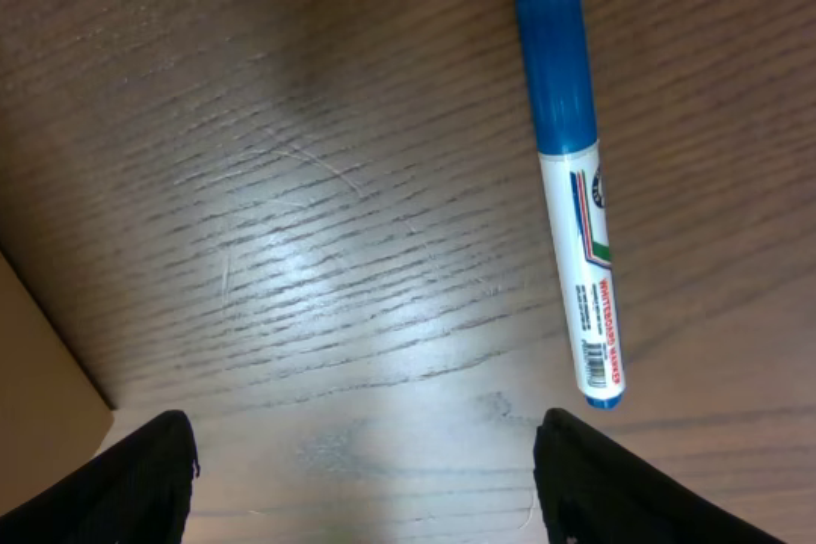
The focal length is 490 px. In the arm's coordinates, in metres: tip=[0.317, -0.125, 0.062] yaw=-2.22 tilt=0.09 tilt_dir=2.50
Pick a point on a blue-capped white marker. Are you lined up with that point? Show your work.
Blue-capped white marker: at (576, 160)
Where the gripper would land: (363, 260)
Gap right in the image ≈ 0.054 m
Gap up in the image ≈ 0.040 m
Image right, in the arm's axes = (cos(yaw), sin(yaw)) = (cos(-2.22), sin(-2.22)) = (-0.605, -0.797)
Image up, in the arm's axes = (-sin(yaw), cos(yaw)) = (0.797, -0.605)
Move = gap right * image right + gap up * image up = 0.054 * (-0.605, -0.797) + 0.040 * (0.797, -0.605) = (-0.001, -0.067) m
Goal = tip + move = (0.317, -0.125) + (-0.001, -0.067) = (0.316, -0.192) m
Length of the move = sqrt((-0.001)^2 + (-0.067)^2) = 0.067 m
Lined up (within 0.02 m)? 0.067 >= 0.02, so no
